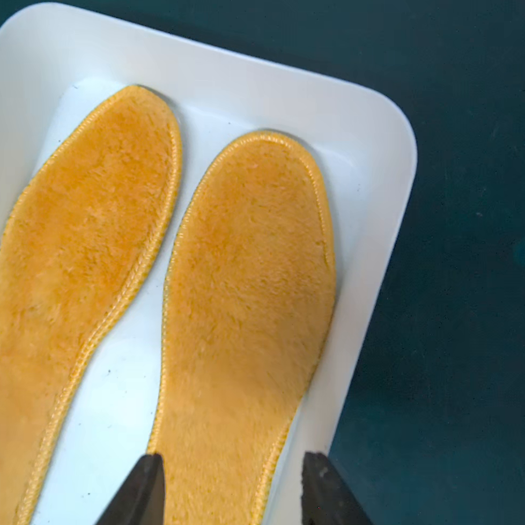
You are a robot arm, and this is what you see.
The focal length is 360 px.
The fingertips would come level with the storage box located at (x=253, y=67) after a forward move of 0.11m.
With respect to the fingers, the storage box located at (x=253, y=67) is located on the right.
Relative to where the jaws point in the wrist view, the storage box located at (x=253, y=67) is 0.09m up.
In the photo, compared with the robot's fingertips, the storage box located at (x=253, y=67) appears higher.
